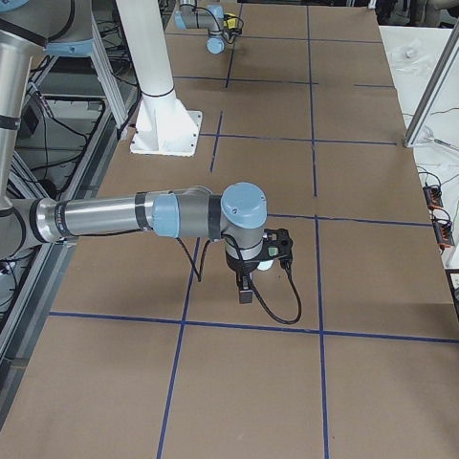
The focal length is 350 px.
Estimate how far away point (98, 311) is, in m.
1.04
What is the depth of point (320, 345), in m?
0.99
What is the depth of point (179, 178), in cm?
134.6
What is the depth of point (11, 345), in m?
1.76
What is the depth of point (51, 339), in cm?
99.8
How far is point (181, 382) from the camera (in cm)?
93.2
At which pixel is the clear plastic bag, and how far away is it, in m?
(408, 58), 1.962 m
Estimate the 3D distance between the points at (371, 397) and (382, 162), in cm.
87.3
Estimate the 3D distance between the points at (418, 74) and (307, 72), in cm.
64.1
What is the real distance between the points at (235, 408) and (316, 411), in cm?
20.3
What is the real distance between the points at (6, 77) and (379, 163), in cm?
122.9
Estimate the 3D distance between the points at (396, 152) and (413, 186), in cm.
18.4
